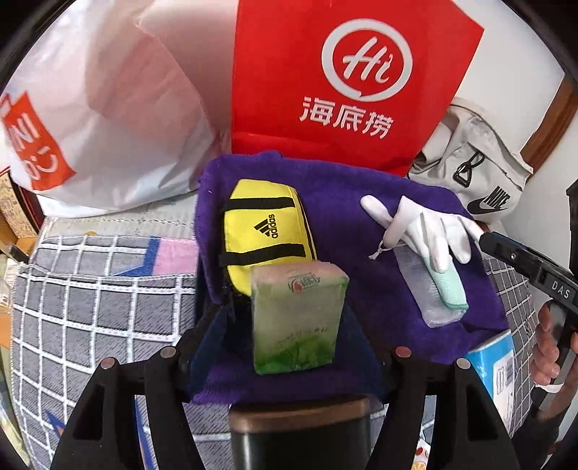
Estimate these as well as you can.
Of point (211, 214) and point (423, 156), which is a longer way from the camera?
Answer: point (423, 156)
Seen from the camera, which is farther off, point (329, 391) or point (312, 175)?
Answer: point (312, 175)
From this vantage point, how far off is point (253, 303) (cm)? Number only.
Answer: 11.6
